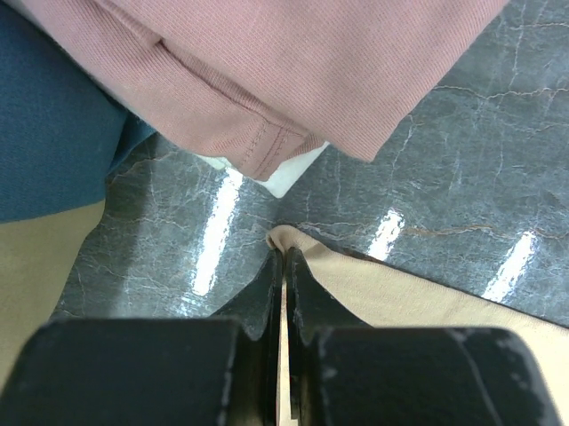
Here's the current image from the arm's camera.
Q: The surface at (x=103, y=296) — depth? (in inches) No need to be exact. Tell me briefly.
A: From the viewpoint of this photo, the surface at (x=103, y=296) is 7 in away.
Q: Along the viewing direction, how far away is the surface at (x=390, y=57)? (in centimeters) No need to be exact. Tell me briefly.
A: The surface at (x=390, y=57) sits 9 cm from the camera.
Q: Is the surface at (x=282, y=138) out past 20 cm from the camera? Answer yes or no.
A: no
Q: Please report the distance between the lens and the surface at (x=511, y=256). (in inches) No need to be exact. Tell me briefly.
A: The range from the camera to the surface at (x=511, y=256) is 6 in.
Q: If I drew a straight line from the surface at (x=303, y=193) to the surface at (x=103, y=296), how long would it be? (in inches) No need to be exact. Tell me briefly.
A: The surface at (x=303, y=193) and the surface at (x=103, y=296) sit about 4 in from each other.
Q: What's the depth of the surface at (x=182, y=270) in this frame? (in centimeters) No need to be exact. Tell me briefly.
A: Seen from the camera, the surface at (x=182, y=270) lies at a depth of 16 cm.
